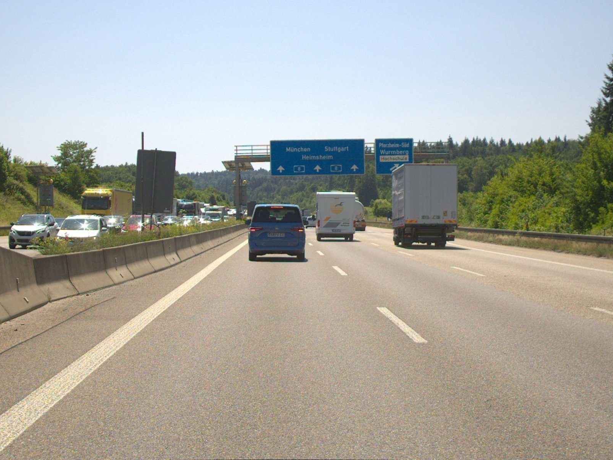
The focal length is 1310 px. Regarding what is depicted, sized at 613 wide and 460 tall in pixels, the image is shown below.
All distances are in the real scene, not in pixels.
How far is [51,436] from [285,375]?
3.84m

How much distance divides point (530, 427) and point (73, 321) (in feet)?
34.1

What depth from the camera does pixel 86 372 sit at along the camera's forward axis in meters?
12.7

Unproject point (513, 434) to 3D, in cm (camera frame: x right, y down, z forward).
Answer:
(147, 144, 936)

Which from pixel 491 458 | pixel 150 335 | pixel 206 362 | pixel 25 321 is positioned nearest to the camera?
pixel 491 458

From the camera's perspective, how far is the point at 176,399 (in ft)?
35.9

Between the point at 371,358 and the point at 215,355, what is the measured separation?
1.70 m

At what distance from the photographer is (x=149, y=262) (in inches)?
1269

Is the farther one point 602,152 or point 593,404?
point 602,152

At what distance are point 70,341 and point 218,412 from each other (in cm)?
587

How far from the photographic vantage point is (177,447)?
8680mm

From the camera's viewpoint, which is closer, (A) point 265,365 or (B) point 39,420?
(B) point 39,420

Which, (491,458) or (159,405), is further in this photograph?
(159,405)

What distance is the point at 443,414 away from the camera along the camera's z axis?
33.8ft

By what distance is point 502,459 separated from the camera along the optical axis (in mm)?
8425

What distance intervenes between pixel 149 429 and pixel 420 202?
5209 centimetres

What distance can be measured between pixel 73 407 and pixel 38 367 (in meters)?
2.90

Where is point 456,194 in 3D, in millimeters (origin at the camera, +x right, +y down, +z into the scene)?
(6964, -1645, 61230)

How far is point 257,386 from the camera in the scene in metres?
11.8

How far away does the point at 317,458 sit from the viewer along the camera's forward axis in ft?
27.4

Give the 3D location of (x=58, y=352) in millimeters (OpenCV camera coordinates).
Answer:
(-2753, 1352, 14557)

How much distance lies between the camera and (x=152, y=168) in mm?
42658

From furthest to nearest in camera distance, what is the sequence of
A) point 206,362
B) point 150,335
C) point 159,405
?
point 150,335, point 206,362, point 159,405
